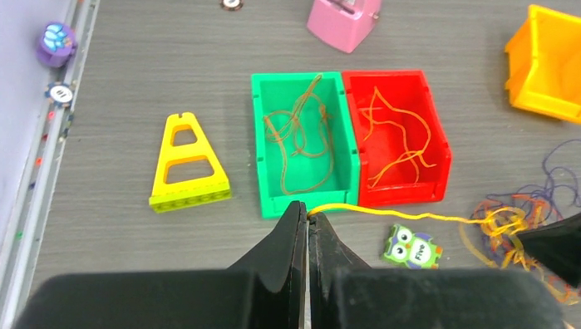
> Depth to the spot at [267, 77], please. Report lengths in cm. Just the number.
47.1
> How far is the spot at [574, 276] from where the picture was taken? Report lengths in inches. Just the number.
13.5
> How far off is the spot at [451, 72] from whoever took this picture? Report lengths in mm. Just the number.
604
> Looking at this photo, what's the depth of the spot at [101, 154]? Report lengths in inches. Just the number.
19.5
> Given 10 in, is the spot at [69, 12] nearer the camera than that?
Nope.
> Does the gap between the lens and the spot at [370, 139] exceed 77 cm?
Nope.
